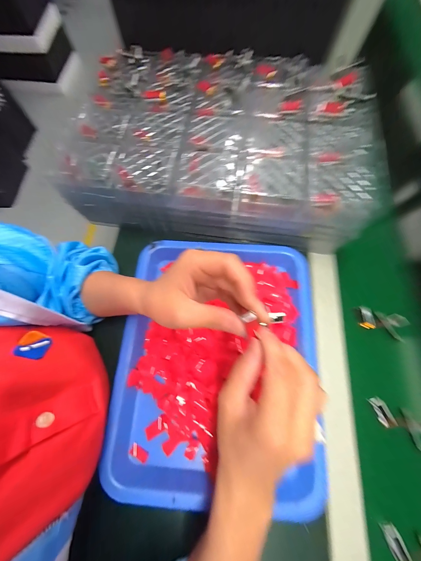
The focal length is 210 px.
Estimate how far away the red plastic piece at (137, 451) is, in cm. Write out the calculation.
Endpoints: (130, 448), (147, 458)
Physical size ≈ 2.6 cm
Apparent size = √((147 - 130)² + (458 - 448)²) = 20 px
Distance = focal length · physical size / apparent size = 210 · 2.6 / 20 = 27.3 cm
